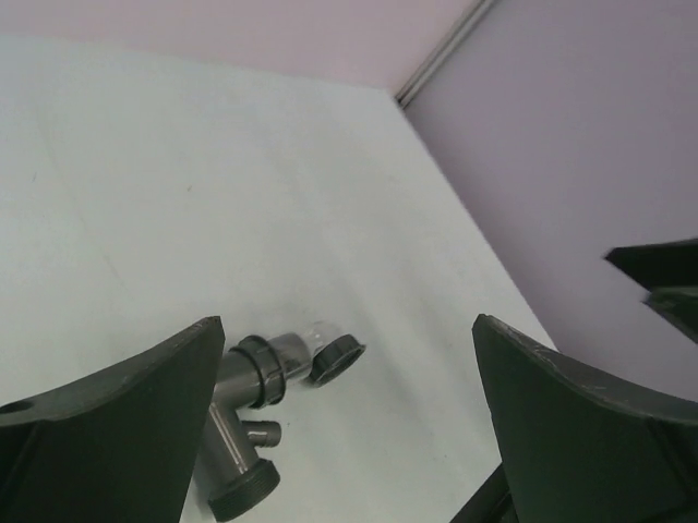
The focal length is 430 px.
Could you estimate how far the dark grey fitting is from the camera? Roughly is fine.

36 cm

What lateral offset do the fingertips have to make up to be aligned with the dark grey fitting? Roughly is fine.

Left 7 cm

